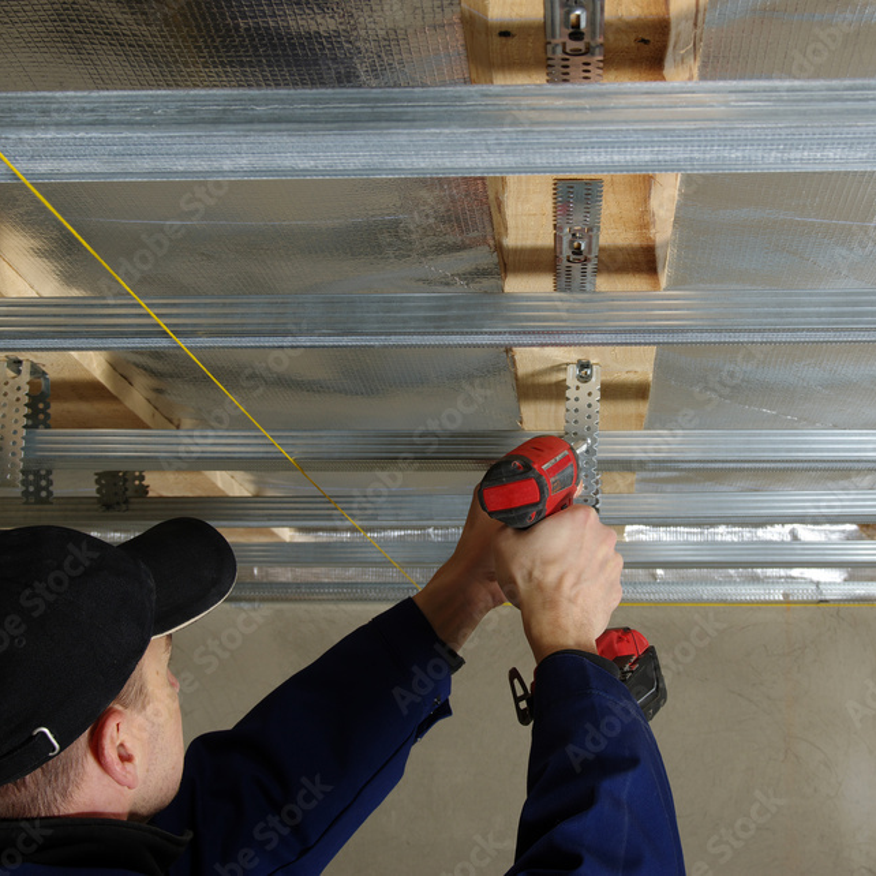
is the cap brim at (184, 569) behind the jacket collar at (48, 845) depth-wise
yes
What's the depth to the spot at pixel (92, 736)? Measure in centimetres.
Around 65.3 centimetres.
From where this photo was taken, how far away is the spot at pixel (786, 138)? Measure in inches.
30.1 inches.
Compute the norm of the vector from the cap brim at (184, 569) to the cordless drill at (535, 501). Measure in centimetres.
~23.8 centimetres
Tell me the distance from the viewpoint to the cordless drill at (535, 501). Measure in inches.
I'd estimate 32.6 inches.
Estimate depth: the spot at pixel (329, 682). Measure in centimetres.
Its depth is about 84.9 centimetres.
